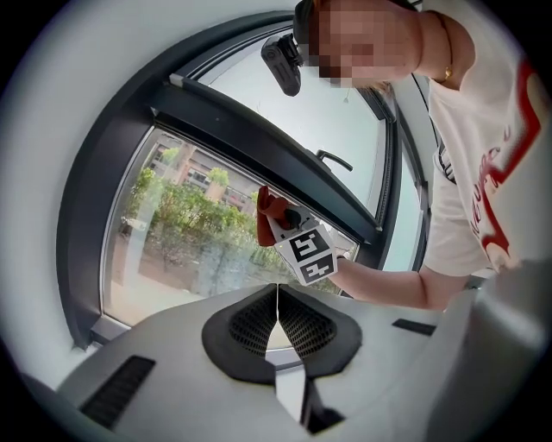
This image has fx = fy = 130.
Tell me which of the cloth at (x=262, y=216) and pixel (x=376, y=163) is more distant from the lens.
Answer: Pixel (x=376, y=163) is more distant.
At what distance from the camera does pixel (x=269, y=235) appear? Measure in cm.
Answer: Roughly 32.7 cm from the viewpoint.
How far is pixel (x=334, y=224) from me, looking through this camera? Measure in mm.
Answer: Depth: 474 mm.
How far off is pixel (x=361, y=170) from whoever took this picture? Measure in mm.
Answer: 535 mm.
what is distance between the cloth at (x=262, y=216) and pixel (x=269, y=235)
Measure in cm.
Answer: It comes to 5.2 cm.
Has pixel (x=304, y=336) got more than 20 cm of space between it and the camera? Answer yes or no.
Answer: No
